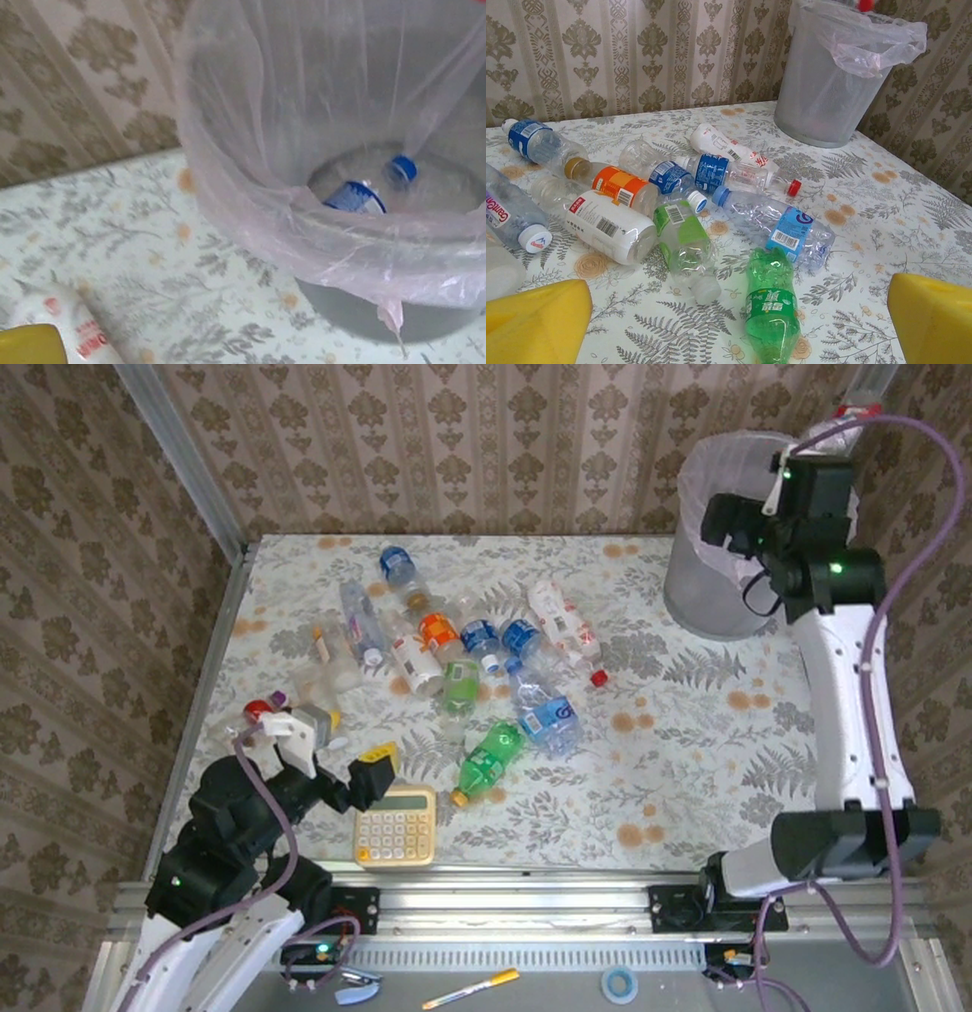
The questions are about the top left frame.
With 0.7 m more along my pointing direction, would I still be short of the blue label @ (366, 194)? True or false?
false
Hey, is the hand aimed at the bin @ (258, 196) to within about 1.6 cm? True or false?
false
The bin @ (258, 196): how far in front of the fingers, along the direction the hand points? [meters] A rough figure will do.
0.12 m from the fingertips.
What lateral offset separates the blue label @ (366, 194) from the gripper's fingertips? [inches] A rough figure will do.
Close to 3 in right.
